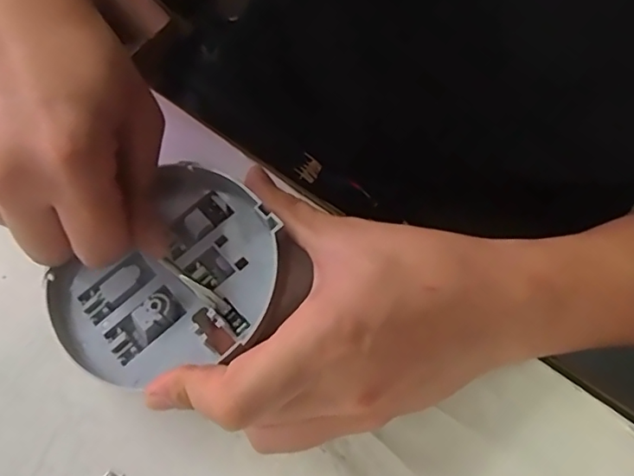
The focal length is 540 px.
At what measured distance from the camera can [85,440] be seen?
0.247 meters

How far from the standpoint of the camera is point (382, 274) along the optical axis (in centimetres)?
20.9

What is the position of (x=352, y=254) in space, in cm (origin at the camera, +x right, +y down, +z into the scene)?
(1.4, 0.6, 22.4)

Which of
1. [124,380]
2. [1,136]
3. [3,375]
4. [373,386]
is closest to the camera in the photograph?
[1,136]

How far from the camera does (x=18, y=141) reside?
0.176m

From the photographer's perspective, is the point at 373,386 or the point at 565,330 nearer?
the point at 373,386

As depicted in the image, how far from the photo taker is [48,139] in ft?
0.582

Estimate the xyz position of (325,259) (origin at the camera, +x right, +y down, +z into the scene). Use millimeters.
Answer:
(3, 9, 228)

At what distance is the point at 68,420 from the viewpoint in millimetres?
249

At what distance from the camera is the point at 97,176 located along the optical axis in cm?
19.2

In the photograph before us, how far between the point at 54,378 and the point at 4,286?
0.054 metres

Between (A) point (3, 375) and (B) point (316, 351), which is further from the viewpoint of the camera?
(A) point (3, 375)

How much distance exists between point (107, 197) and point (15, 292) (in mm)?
104

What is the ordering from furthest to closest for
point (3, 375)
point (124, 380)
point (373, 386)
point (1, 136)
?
point (3, 375) > point (124, 380) > point (373, 386) > point (1, 136)

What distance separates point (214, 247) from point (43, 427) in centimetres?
11.6

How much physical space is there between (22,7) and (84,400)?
0.564ft

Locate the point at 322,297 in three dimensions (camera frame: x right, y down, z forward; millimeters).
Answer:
(2, 22, 204)

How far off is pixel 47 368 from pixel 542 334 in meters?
0.228

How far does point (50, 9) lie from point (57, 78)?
0.102 feet

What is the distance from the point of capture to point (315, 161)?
0.419 m

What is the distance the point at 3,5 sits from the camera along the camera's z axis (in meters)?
0.185

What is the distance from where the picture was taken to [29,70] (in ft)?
0.600

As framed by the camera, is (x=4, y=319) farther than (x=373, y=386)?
Yes
